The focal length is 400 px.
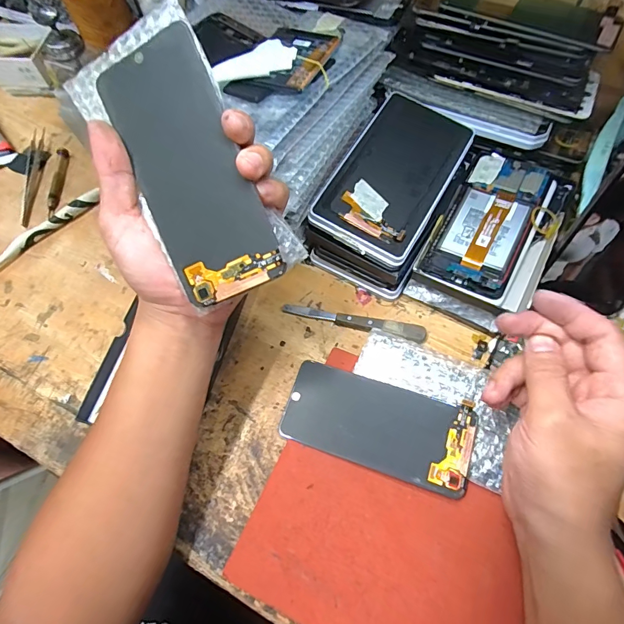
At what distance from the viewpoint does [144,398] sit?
266 millimetres

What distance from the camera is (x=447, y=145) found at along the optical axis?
0.40 meters

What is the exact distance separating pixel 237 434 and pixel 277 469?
46 millimetres

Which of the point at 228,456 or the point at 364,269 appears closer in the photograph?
the point at 228,456

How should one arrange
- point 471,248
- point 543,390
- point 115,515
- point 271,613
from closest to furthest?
point 543,390 → point 115,515 → point 271,613 → point 471,248

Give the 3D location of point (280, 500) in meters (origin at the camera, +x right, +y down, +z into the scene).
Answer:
(-0.025, 0.151, 0.317)

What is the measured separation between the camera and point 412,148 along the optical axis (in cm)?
40.0

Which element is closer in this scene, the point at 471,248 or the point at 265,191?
the point at 265,191

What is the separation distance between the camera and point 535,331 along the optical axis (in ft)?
0.85

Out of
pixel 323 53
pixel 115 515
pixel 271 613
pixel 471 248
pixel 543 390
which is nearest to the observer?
pixel 543 390

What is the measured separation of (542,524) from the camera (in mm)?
221

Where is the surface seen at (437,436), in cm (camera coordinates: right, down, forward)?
(10.2, 10.1, 32.2)

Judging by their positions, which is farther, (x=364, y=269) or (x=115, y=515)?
(x=364, y=269)

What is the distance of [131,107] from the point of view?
237mm

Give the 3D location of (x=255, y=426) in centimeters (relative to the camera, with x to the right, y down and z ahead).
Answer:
(-5.0, 10.1, 34.7)

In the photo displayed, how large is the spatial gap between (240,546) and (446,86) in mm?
469

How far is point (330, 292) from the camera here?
1.322ft

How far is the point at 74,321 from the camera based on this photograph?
15.59 inches

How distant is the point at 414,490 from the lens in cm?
31.7

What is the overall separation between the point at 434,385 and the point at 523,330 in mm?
101

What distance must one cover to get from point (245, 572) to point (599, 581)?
0.739 feet

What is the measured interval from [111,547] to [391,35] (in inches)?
19.30

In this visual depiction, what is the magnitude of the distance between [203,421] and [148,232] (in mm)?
179
